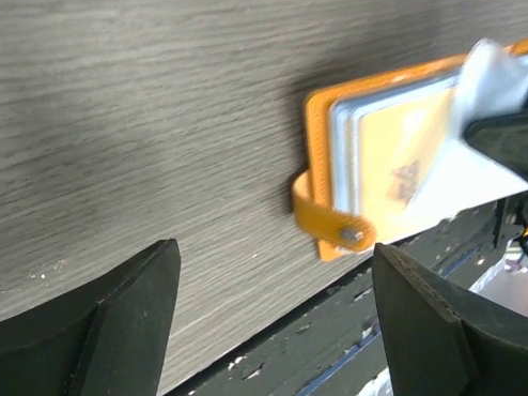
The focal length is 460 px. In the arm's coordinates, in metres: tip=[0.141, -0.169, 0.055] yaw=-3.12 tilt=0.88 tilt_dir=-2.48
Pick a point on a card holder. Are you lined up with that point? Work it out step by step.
Card holder: pixel (343, 232)
Spot straight below the gripper: (185, 203)
Offset right in the picture ≈ 0.058 m
Offset up in the picture ≈ -0.021 m
Picture right, in the arm's axes = (cos(yaw), sin(yaw)) = (cos(-3.12), sin(-3.12)) = (-1.000, -0.022)
Picture up, in the arm's axes = (-sin(yaw), cos(yaw)) = (0.022, -1.000)
Move = offset right * picture right + offset up * picture up = 0.058 * (-1.000, -0.022) + (-0.021) * (0.022, -1.000) = (-0.058, 0.020) m
New position = tip + move = (0.141, -0.169) + (-0.058, 0.020) = (0.083, -0.149) m
Distance to move = sqrt((-0.058)^2 + 0.020^2) = 0.061 m
Lined up (within 0.02 m)? 0.061 >= 0.02, so no
